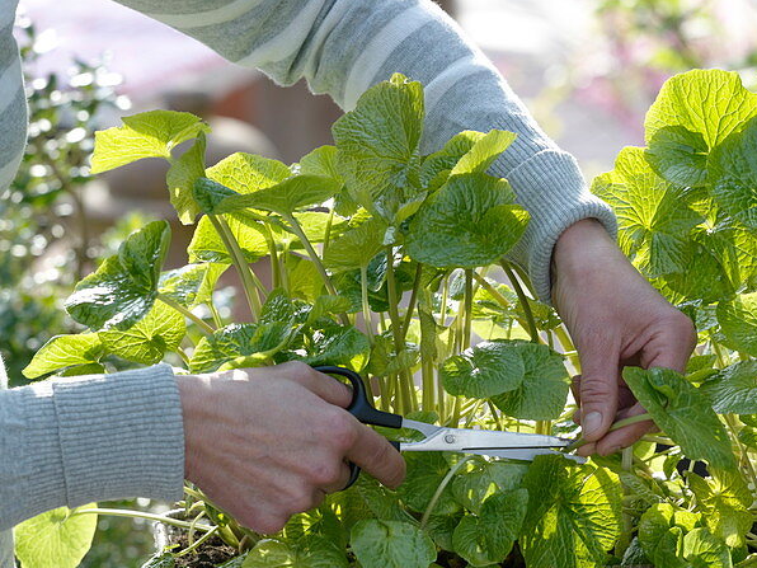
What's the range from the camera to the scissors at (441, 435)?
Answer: 143 centimetres
